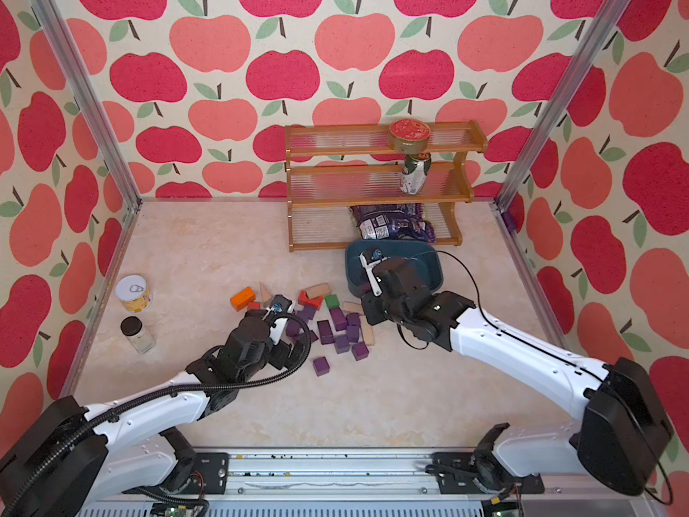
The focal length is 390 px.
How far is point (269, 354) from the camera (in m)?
0.734
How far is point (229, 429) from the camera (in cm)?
81.5
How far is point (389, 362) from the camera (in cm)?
90.4
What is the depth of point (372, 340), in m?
0.926
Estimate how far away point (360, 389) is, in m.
0.865
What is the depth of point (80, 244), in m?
0.977
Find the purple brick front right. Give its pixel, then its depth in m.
(360, 351), 0.892 m
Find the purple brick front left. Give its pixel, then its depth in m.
(321, 366), 0.871 m
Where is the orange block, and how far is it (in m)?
(239, 301), 0.986 m
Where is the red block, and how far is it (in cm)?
(316, 302), 98.8 cm
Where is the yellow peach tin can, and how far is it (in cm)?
(132, 289), 95.9 cm
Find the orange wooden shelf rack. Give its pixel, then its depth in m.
(332, 169), 1.168 m
